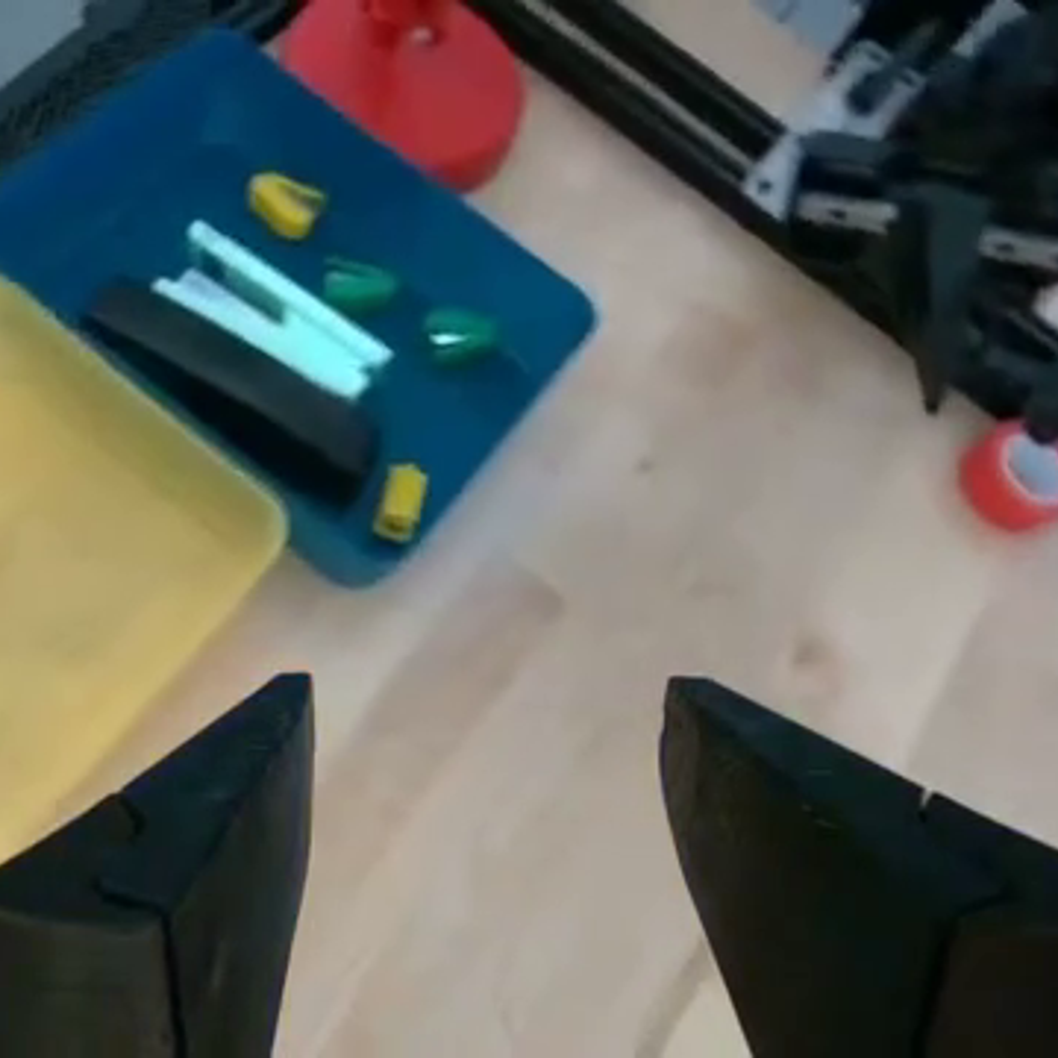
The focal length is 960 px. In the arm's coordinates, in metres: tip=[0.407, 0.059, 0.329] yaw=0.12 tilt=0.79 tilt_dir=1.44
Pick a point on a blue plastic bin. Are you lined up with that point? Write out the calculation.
Blue plastic bin: at (518, 280)
Spot straight below the gripper: (231, 883)
Error right in the picture ≈ 0.121 m
Error up in the picture ≈ 0.289 m
Picture right, in the arm's axes = (cos(yaw), sin(yaw)) = (cos(0.12), sin(0.12)) = (0.993, 0.120)
Picture up, in the arm's axes = (-sin(yaw), cos(yaw)) = (-0.120, 0.993)
Move = error right × picture right + error up × picture up = 0.121 × (0.993, 0.120) + 0.289 × (-0.120, 0.993) = (0.085, 0.301) m
New position = tip + move = (0.407, 0.059) + (0.085, 0.301) = (0.492, 0.360) m
Length of the move = √(0.085² + 0.301²) = 0.313 m
Lined up (within 0.02 m)? 0.313 ≥ 0.02, so no
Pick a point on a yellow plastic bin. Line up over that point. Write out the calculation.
Yellow plastic bin: at (48, 442)
Spot straight below the gripper: (231, 883)
Error right in the picture ≈ -0.101 m
Error up in the picture ≈ 0.200 m
Picture right, in the arm's axes = (cos(yaw), sin(yaw)) = (cos(0.12), sin(0.12)) = (0.993, 0.120)
Picture up, in the arm's axes = (-sin(yaw), cos(yaw)) = (-0.120, 0.993)
Move = error right × picture right + error up × picture up = -0.101 × (0.993, 0.120) + 0.200 × (-0.120, 0.993) = (-0.124, 0.186) m
New position = tip + move = (0.407, 0.059) + (-0.124, 0.186) = (0.283, 0.245) m
Length of the move = √((-0.124)² + 0.186²) = 0.224 m
Lined up before the move (within 0.02 m)? 0.224 ≥ 0.02, so no
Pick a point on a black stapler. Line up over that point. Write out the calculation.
Black stapler: at (230, 383)
Spot straight below the gripper: (231, 883)
Error right in the picture ≈ -0.019 m
Error up in the picture ≈ 0.211 m
Picture right, in the arm's axes = (cos(yaw), sin(yaw)) = (cos(0.12), sin(0.12)) = (0.993, 0.120)
Picture up, in the arm's axes = (-sin(yaw), cos(yaw)) = (-0.120, 0.993)
Move = error right × picture right + error up × picture up = -0.019 × (0.993, 0.120) + 0.211 × (-0.120, 0.993) = (-0.044, 0.207) m
New position = tip + move = (0.407, 0.059) + (-0.044, 0.207) = (0.363, 0.266) m
Length of the move = √((-0.044)² + 0.207²) = 0.212 m
Lined up before the move (within 0.02 m)? 0.212 ≥ 0.02, so no
